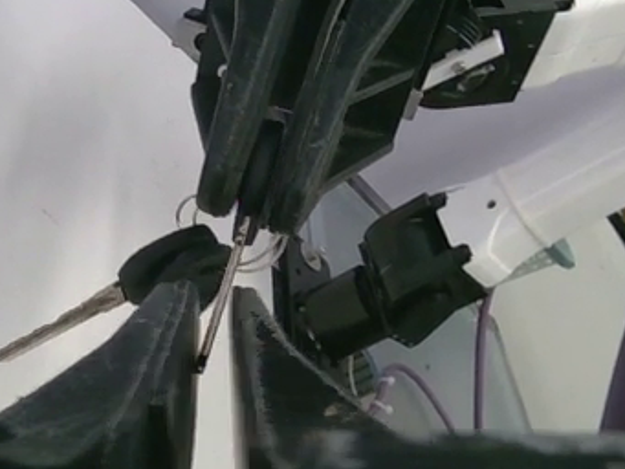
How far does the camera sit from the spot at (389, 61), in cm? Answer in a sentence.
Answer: The camera sees the spot at (389, 61) at a depth of 20.5cm.
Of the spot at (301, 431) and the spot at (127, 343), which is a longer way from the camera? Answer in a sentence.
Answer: In terms of distance to the camera, between the spot at (301, 431) and the spot at (127, 343) the larger belongs to the spot at (127, 343).
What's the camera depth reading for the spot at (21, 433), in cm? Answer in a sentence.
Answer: In camera coordinates, the spot at (21, 433) has a depth of 7.0cm.
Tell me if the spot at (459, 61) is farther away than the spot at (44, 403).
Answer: yep
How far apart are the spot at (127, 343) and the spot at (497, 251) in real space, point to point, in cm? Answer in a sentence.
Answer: The distance from the spot at (127, 343) to the spot at (497, 251) is 42.6cm.
